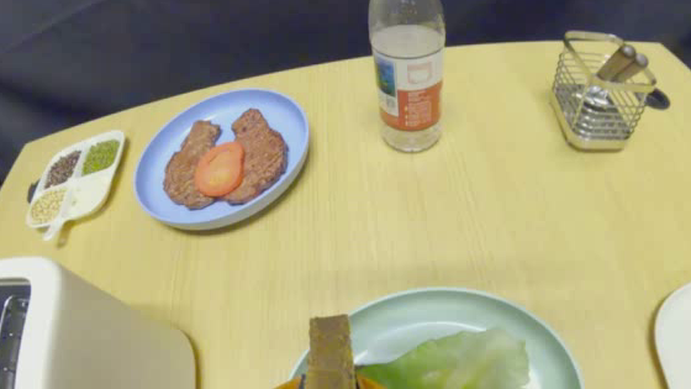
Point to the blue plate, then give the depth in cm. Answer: (279, 115), 44.9 cm
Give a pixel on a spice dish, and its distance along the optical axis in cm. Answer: (78, 179), 43.4 cm
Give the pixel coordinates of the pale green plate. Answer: (427, 313)
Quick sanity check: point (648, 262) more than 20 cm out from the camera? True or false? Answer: true
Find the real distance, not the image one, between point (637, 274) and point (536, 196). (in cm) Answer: 13.0 cm
